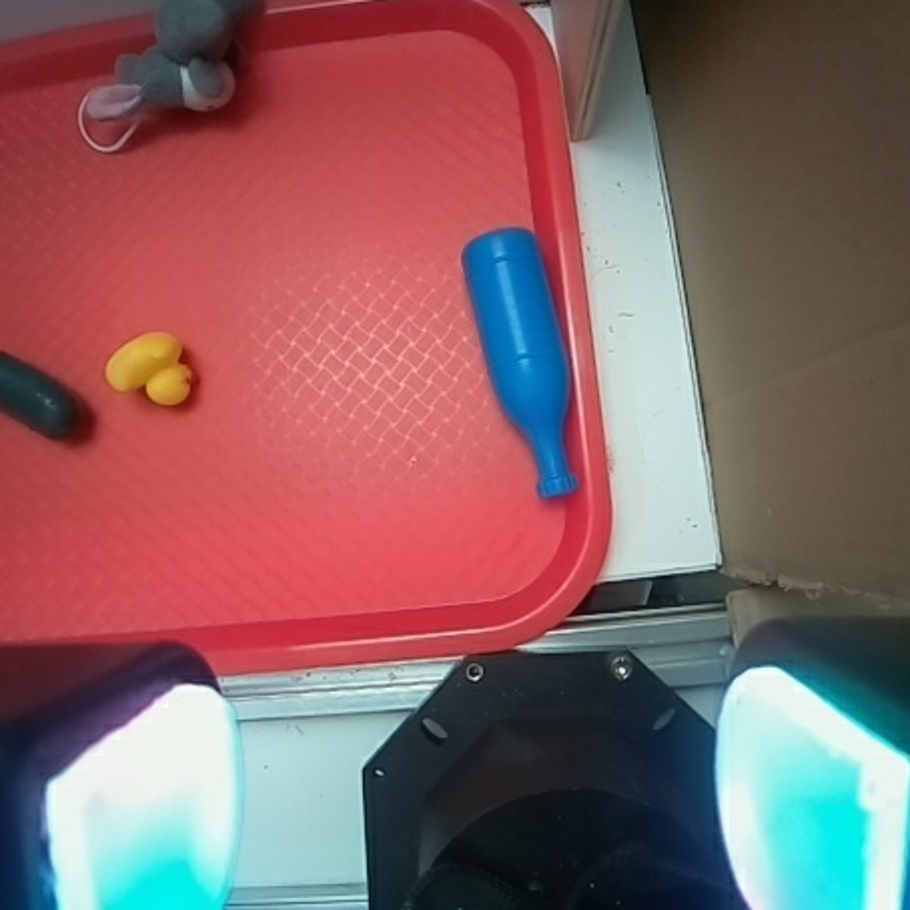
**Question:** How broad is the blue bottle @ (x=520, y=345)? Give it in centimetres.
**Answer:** Somewhere near 3.3 centimetres.

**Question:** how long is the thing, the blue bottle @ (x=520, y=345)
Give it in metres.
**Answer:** About 0.115 metres, I think.

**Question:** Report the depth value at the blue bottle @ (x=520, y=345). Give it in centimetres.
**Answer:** 27.3 centimetres or so.

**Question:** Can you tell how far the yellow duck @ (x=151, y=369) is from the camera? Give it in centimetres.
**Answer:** The depth is 28.8 centimetres.

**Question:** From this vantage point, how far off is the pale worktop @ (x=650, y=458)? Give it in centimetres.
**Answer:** Roughly 29.9 centimetres from the viewpoint.

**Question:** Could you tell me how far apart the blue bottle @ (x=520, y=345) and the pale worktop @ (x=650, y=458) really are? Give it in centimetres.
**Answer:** Looks like 8.1 centimetres.

